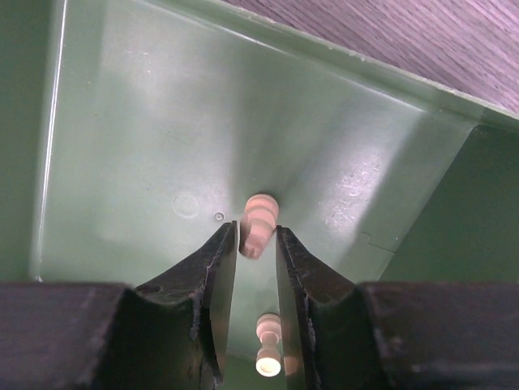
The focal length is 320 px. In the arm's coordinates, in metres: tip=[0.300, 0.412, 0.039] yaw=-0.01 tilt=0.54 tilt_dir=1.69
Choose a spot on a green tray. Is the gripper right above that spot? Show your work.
Green tray: pixel (181, 109)
Going straight down, the gripper lands at: (254, 232)
Error right in the image: about -0.037 m
Error up in the image: about 0.055 m
Image right, in the arm's axes = (cos(yaw), sin(yaw)) = (cos(-0.01), sin(-0.01)) = (1.000, -0.010)
Image up, in the arm's axes = (-sin(yaw), cos(yaw)) = (0.010, 1.000)
Move = error right * image right + error up * image up = -0.037 * (1.000, -0.010) + 0.055 * (0.010, 1.000) = (-0.036, 0.055) m
New position = tip + move = (0.300, 0.412) + (-0.036, 0.055) = (0.264, 0.467) m
Length of the move = sqrt((-0.036)^2 + 0.055^2) = 0.066 m
Lined up (within 0.02 m)? 0.066 >= 0.02, so no
